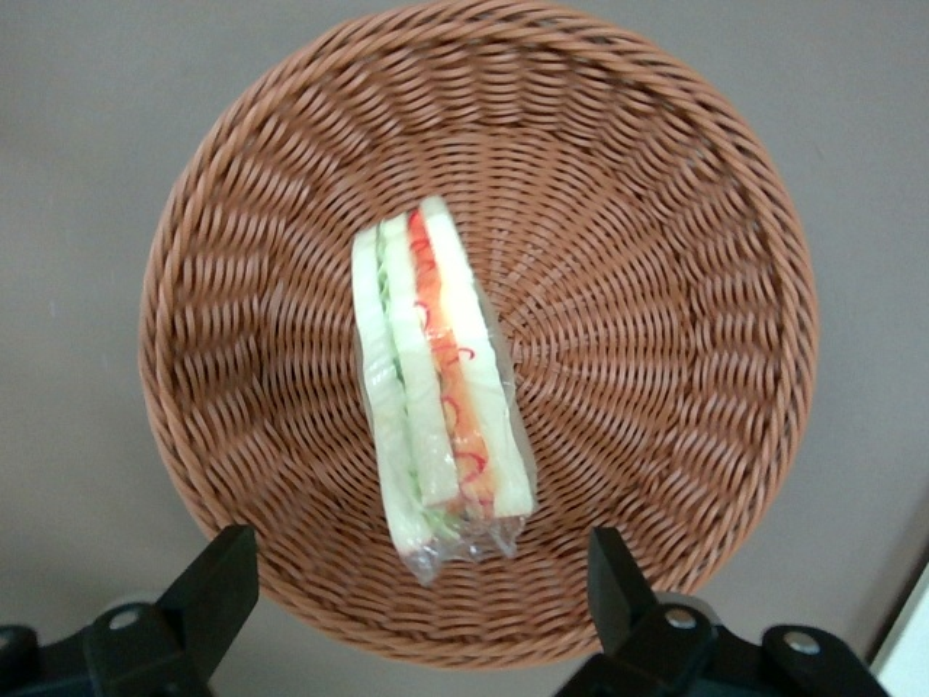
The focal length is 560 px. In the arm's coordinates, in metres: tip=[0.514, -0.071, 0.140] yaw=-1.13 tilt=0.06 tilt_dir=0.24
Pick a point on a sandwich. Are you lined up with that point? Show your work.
Sandwich: at (437, 385)
Spot straight below the gripper: (429, 518)
Error right in the image ≈ 0.002 m
Error up in the image ≈ 0.038 m
Image right, in the arm's axes = (cos(yaw), sin(yaw)) = (cos(-1.13), sin(-1.13)) = (0.427, -0.904)
Image up, in the arm's axes = (-sin(yaw), cos(yaw)) = (0.904, 0.427)
Move = error right × image right + error up × image up = 0.002 × (0.427, -0.904) + 0.038 × (0.904, 0.427) = (0.035, 0.014) m
New position = tip + move = (0.514, -0.071) + (0.035, 0.014) = (0.549, -0.057) m
Length of the move = √(0.035² + 0.014²) = 0.038 m
Lined up (within 0.02 m)? 0.038 ≥ 0.02, so no
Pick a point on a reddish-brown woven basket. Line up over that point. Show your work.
Reddish-brown woven basket: at (639, 218)
Spot straight below the gripper: (429, 518)
Error right in the image ≈ 0.100 m
Error up in the image ≈ 0.106 m
Image right, in the arm's axes = (cos(yaw), sin(yaw)) = (cos(-1.13), sin(-1.13)) = (0.427, -0.904)
Image up, in the arm's axes = (-sin(yaw), cos(yaw)) = (0.904, 0.427)
Move = error right × image right + error up × image up = 0.100 × (0.427, -0.904) + 0.106 × (0.904, 0.427) = (0.139, -0.045) m
New position = tip + move = (0.514, -0.071) + (0.139, -0.045) = (0.653, -0.116) m
Length of the move = √(0.139² + (-0.045)²) = 0.146 m
Lined up already (within 0.02 m)? 0.146 ≥ 0.02, so no
